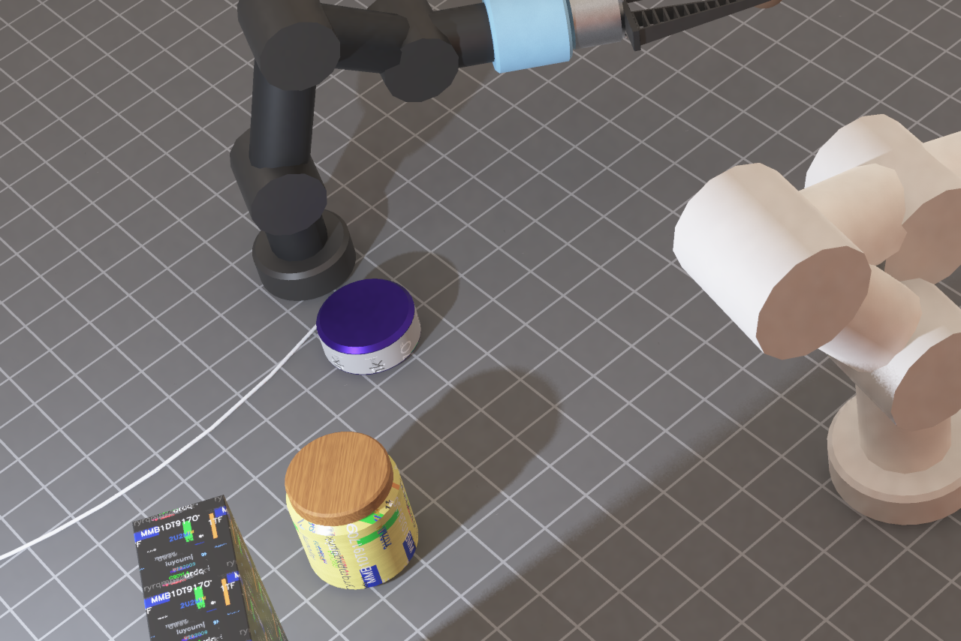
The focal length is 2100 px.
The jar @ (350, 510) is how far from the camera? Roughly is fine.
1.6 m
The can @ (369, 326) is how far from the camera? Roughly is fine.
1.8 m
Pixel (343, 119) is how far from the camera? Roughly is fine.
2.0 m
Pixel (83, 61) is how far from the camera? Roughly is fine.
2.1 m
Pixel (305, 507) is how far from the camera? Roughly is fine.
1.6 m
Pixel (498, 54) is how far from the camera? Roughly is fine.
1.8 m
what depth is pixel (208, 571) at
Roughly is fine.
1.3 m
